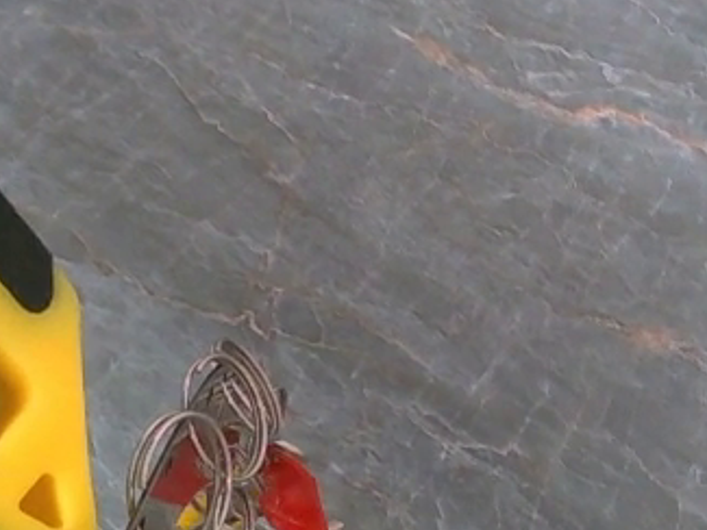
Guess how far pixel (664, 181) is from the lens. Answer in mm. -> About 366mm.
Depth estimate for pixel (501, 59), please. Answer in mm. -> 399mm or so.
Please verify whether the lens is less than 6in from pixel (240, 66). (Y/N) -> N.
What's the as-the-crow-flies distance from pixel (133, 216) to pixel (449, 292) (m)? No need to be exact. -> I'd say 0.13m.
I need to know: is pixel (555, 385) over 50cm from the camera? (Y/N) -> N.
